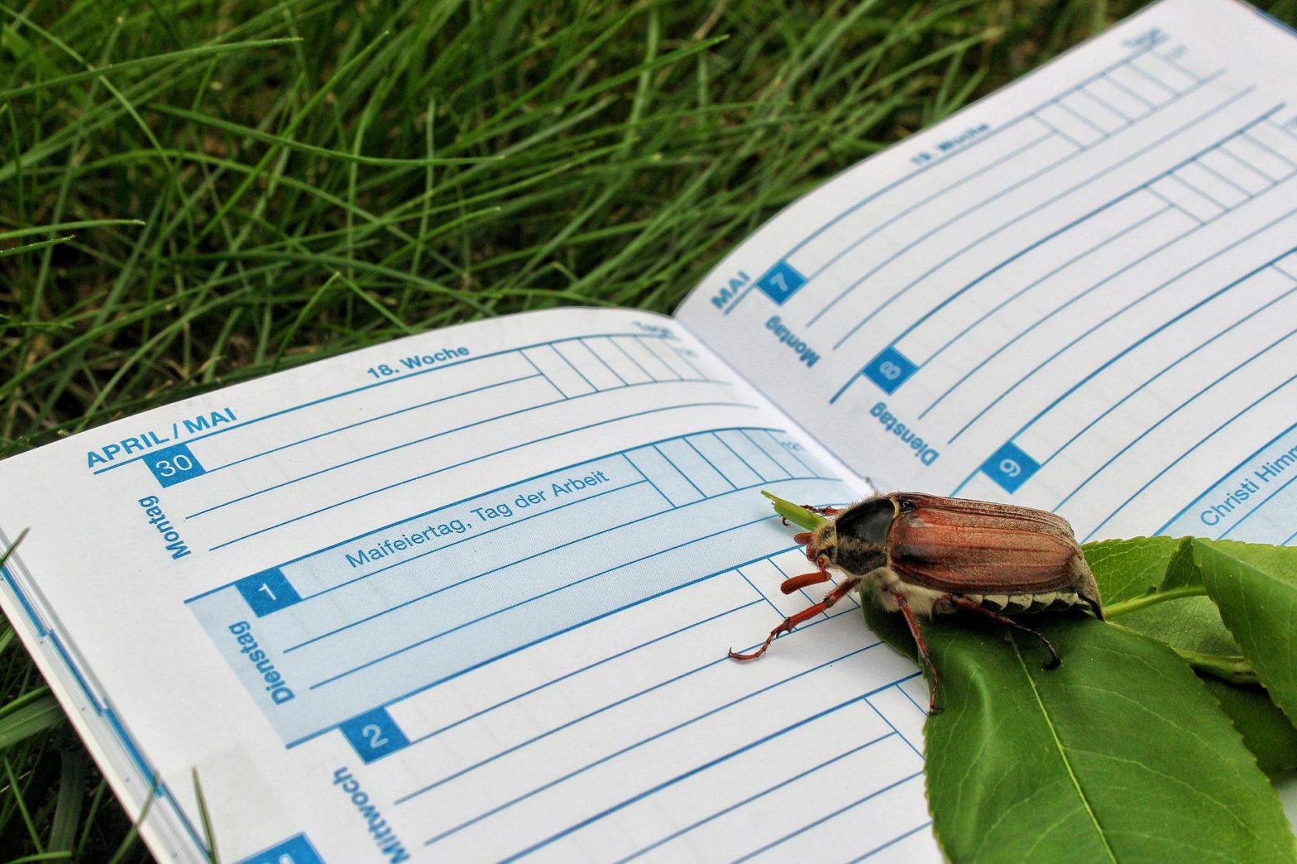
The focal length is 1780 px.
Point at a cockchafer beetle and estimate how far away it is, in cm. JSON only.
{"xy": [945, 564], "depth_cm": 15.1}
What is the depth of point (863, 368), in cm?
18.4
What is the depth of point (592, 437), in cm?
16.9
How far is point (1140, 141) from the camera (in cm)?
20.0
